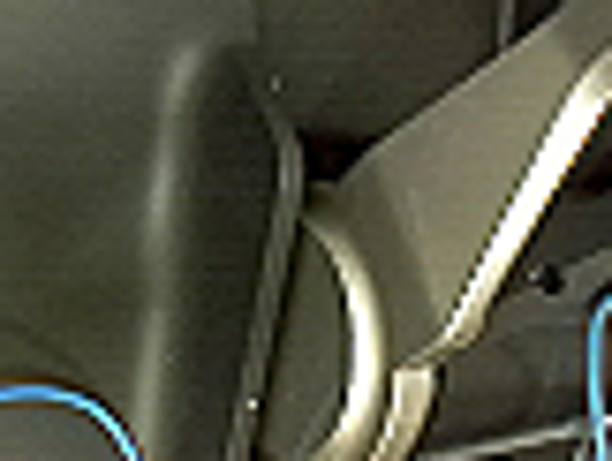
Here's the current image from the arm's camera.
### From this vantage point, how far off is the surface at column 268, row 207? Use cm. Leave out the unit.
25.2

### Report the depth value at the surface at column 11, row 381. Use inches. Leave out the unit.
9.7

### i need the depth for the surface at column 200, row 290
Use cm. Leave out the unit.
27.0

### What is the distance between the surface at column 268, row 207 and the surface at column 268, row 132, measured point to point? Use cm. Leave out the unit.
2.8

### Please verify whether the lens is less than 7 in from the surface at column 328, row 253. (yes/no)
no

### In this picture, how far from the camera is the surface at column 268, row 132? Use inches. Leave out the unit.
10.0

